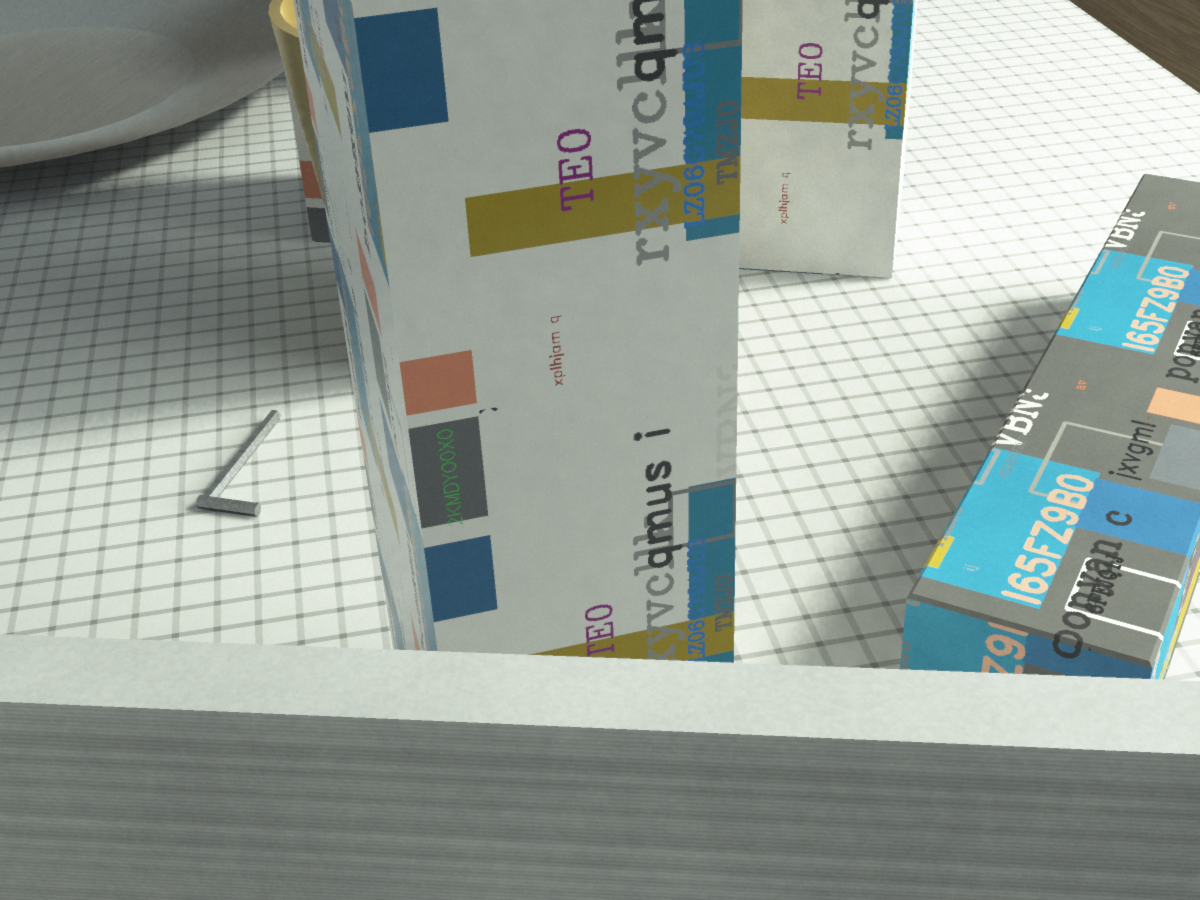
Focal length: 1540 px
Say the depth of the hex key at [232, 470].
~39.2 cm
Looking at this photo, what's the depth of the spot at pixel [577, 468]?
~18.8 cm
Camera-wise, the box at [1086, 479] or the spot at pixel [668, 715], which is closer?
The spot at pixel [668, 715]
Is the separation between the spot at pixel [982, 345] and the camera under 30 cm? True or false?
False
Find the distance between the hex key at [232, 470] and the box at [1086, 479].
~20.8 cm
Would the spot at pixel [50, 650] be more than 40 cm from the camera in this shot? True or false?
False
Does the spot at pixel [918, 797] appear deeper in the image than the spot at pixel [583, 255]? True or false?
False
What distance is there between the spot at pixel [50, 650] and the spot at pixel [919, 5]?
~58.3 cm
